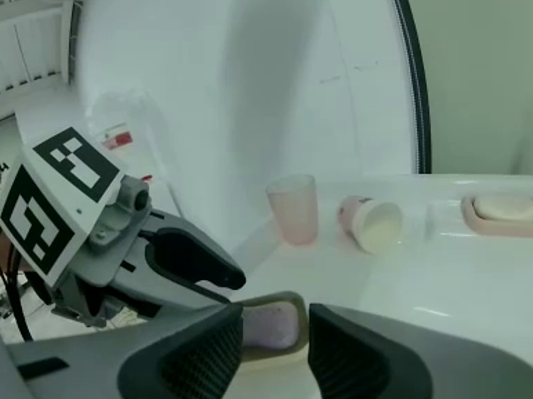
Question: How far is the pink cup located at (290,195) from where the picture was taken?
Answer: The depth is 288 millimeters.

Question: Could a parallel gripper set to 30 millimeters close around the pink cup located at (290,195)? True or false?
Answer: false

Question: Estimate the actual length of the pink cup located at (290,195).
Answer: About 111 millimeters.

